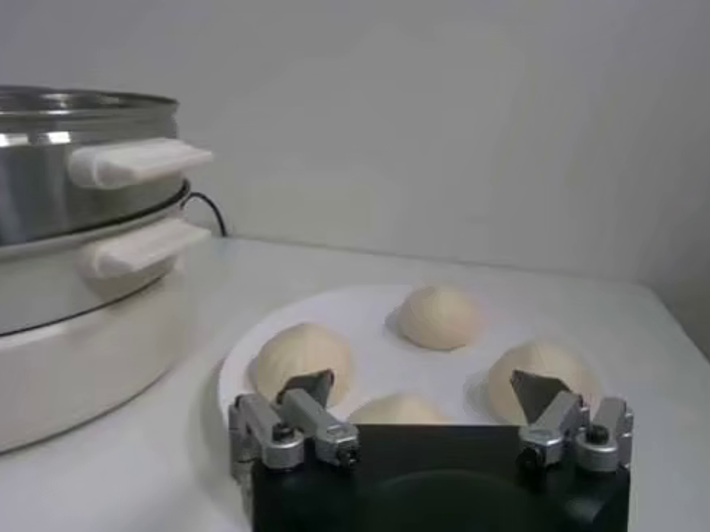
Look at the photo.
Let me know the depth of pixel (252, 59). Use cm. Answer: Approx. 65.2 cm.
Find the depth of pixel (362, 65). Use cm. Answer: Approx. 62.2 cm.
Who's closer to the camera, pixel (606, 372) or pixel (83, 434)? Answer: Pixel (83, 434).
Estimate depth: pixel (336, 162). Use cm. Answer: Approx. 68.3 cm.
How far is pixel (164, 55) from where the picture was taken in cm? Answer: Approx. 68.1 cm.
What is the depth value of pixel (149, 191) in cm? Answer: Approx. 37.3 cm.
